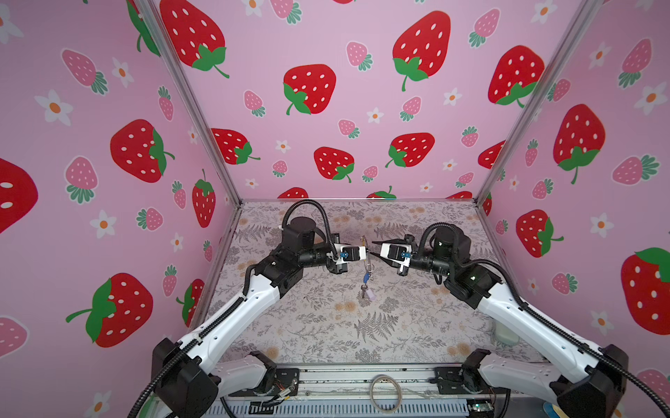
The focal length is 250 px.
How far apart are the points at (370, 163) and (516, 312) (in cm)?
81.2
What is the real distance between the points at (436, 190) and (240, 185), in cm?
94.3
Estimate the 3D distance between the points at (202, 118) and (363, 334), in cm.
96.0
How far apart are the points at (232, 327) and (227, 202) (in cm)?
88.8
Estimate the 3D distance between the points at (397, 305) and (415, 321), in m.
0.08
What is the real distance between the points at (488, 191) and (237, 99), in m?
1.14
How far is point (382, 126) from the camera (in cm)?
98.7
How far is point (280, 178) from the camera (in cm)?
118.2
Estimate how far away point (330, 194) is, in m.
1.25
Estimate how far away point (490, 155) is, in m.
1.09
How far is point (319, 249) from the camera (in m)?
0.61
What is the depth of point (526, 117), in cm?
92.6
